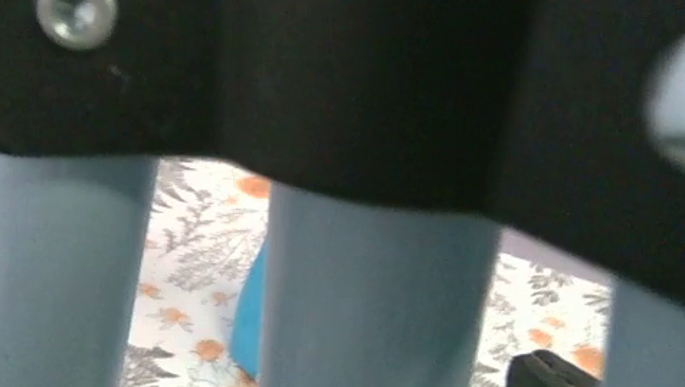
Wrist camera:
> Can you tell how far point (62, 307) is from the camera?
6 cm
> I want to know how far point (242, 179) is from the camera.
65 cm
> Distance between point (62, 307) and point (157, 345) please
39 cm
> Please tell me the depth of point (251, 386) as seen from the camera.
42 cm
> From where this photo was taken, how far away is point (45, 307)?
6 cm
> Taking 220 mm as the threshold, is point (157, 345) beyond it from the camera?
Yep
